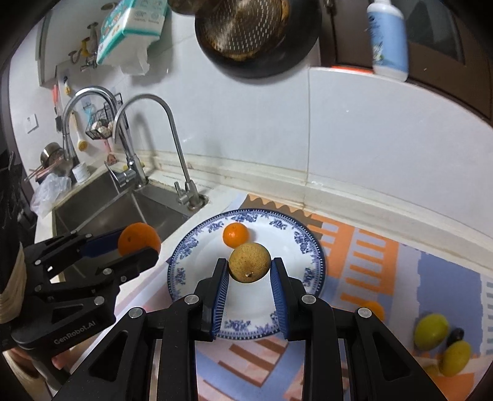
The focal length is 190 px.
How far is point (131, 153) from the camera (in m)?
0.468
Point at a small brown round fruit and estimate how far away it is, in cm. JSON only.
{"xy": [249, 259], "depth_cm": 11.1}
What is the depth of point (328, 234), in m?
0.282
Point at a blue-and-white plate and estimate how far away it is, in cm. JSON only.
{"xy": [249, 316], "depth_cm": 19.3}
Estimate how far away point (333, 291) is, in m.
0.208
